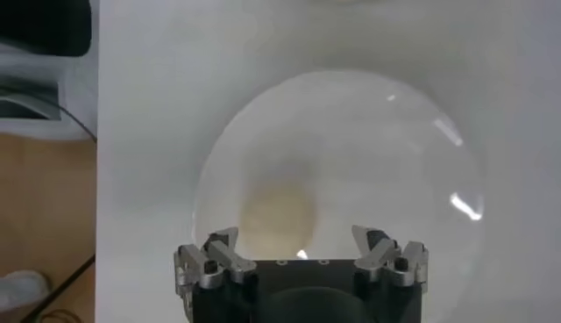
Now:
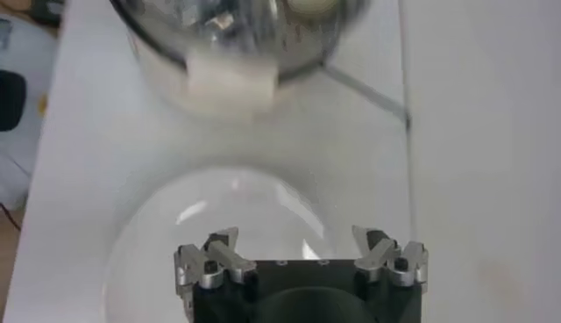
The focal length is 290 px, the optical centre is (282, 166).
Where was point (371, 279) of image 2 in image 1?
on the gripper
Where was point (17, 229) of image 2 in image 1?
hidden
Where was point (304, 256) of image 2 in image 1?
[431, 193]
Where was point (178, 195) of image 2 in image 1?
[267, 109]
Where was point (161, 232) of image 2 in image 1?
[249, 157]
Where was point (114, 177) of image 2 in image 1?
[186, 88]
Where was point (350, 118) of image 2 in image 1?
out of view
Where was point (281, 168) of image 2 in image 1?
[403, 72]
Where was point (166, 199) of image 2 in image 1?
[253, 115]
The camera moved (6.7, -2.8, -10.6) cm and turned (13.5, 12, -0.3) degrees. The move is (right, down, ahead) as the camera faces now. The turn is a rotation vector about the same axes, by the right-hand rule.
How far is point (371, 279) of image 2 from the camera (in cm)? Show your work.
In image 1: it moves with the camera, so can't triangulate
Estimated depth ≈ 14.8 cm
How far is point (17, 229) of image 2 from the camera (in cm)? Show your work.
In image 1: hidden, so can't triangulate
Estimated depth ≈ 90.9 cm
